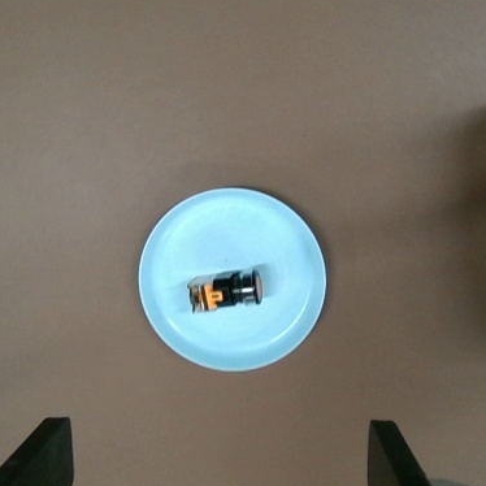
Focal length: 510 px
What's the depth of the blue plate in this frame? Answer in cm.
50.0 cm
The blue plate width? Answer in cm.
18.5 cm
